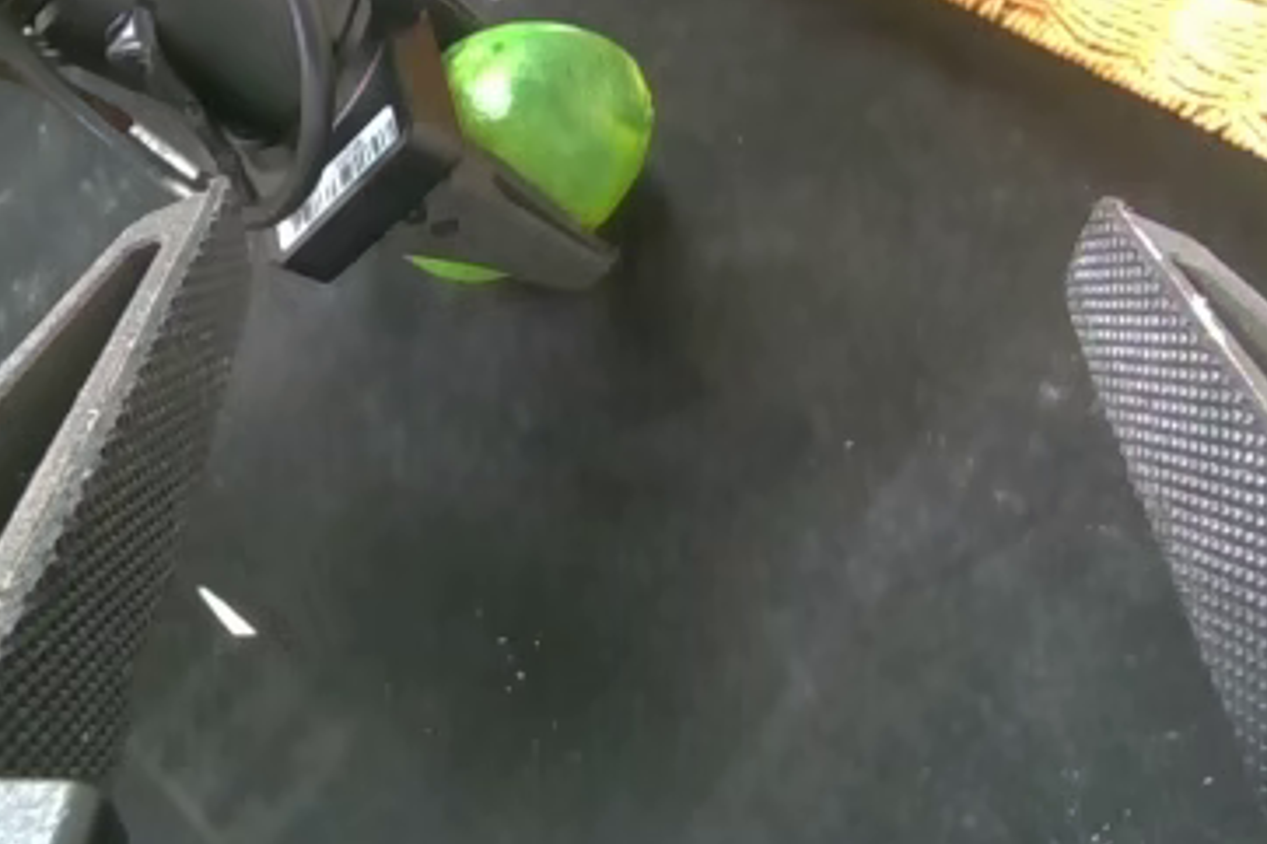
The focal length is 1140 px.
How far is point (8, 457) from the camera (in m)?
0.09
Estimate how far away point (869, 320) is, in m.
0.31
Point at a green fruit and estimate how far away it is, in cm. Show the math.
Location: (554, 96)
Edges: (469, 35), (641, 167)
Apparent size = √((641 − 469)² + (167 − 35)²) = 217 px
Real size ≈ 5.7 cm
Distance = focal length × real size ÷ apparent size = 1140 × 5.7 ÷ 217 = 29.9 cm
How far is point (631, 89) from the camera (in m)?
0.30
